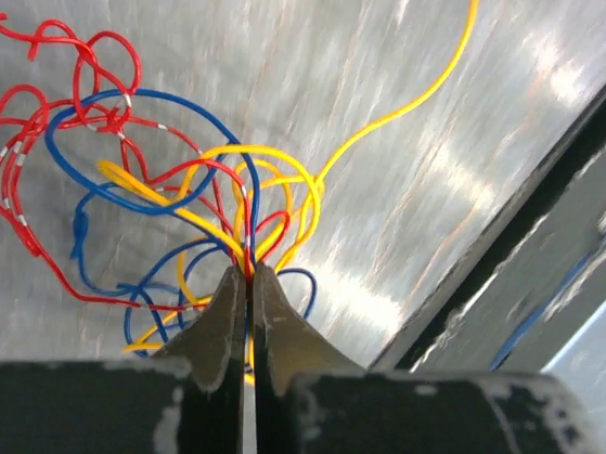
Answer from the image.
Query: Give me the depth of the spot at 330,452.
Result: 3.0 centimetres
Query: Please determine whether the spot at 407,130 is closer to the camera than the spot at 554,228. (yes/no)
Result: Yes
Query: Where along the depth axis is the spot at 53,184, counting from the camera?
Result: 14.7 centimetres
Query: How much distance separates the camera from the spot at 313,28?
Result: 16.5 centimetres
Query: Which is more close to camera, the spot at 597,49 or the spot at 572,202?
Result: The spot at 597,49
